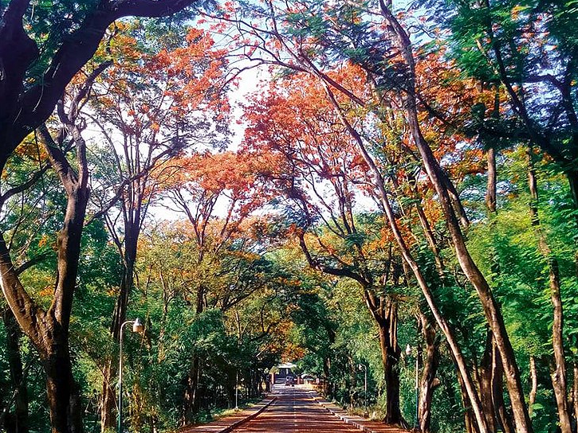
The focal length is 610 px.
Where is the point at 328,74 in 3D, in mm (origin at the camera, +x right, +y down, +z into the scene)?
(1201, -4284, 18381)

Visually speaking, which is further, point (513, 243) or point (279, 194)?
point (279, 194)

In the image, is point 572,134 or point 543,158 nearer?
point 572,134

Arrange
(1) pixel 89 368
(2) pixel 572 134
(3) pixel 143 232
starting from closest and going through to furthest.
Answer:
1. (2) pixel 572 134
2. (1) pixel 89 368
3. (3) pixel 143 232

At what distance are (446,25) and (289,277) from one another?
77.6 ft

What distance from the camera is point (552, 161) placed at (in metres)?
10.5

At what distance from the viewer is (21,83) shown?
6.26 metres

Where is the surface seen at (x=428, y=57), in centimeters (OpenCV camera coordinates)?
(336, -382, 1467)

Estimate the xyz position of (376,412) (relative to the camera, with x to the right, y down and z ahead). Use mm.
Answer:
(4376, 9805, 30333)

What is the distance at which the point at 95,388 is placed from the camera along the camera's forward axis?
23.1 meters

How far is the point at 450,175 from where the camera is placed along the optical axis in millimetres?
17856

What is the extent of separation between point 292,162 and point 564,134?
1307 cm

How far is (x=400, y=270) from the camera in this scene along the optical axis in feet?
79.7

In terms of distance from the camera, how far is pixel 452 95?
46.9 ft

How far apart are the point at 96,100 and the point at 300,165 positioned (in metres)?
8.28

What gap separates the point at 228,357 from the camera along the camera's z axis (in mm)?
29271

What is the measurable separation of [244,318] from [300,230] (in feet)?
90.0

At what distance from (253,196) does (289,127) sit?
622 cm

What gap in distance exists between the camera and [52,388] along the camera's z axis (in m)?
10.1

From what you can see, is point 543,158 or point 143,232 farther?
point 143,232

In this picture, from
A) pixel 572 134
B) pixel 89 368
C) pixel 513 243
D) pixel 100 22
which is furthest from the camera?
pixel 89 368

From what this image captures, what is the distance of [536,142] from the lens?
32.6 feet

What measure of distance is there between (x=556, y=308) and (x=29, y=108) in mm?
9898
